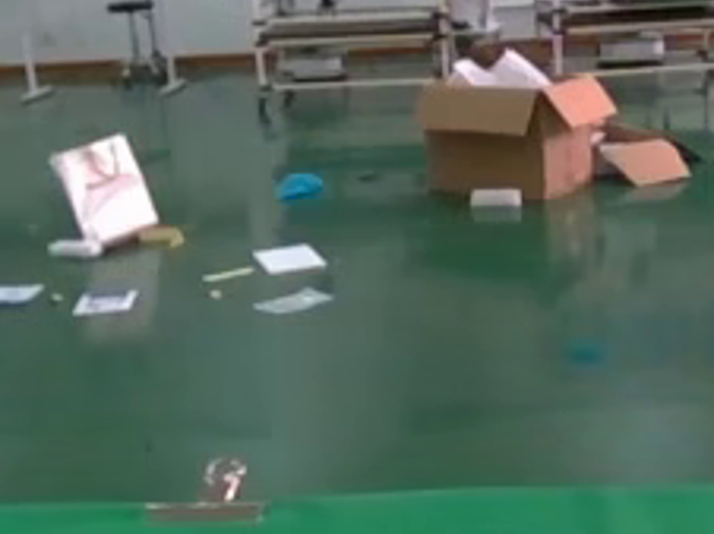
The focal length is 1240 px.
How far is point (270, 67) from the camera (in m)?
7.018
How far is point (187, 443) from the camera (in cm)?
290.0
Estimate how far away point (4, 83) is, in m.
7.260
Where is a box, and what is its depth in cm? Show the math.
Location: (519, 140)
Edge pixels: (429, 143), (593, 136)
Apparent size = √((593 - 429)² + (143 - 136)²) = 164 px
Real size ≈ 59.8 cm
Distance = focal length · real size / apparent size = 1240 · 59.8 / 164 = 452.1 cm
